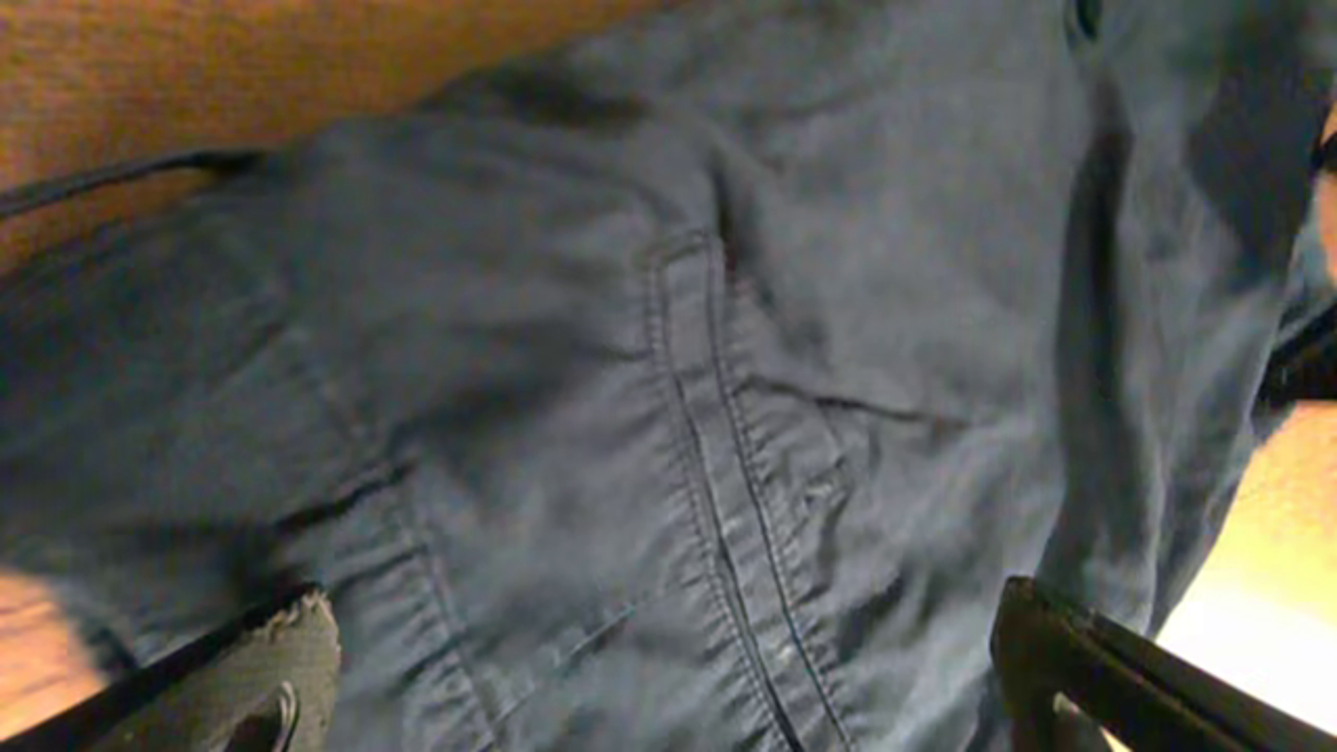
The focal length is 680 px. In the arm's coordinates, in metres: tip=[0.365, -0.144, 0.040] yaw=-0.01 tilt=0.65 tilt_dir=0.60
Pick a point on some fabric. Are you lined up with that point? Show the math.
Fabric: at (721, 341)
Where the gripper would land if it went straight down: (529, 515)
Error right in the picture ≈ 0.050 m
Error up in the picture ≈ 0.035 m
Picture right, in the arm's axes = (cos(yaw), sin(yaw)) = (cos(-0.01), sin(-0.01)) = (1.000, -0.010)
Picture up, in the arm's axes = (-sin(yaw), cos(yaw)) = (0.010, 1.000)
Move = error right · picture right + error up · picture up = 0.050 · (1.000, -0.010) + 0.035 · (0.010, 1.000) = (0.050, 0.035) m
Target = tip + move = (0.365, -0.144) + (0.050, 0.035) = (0.415, -0.109) m
Distance to move = √(0.050² + 0.035²) = 0.061 m
Lined up (within 0.02 m)? 0.061 ≥ 0.02, so no
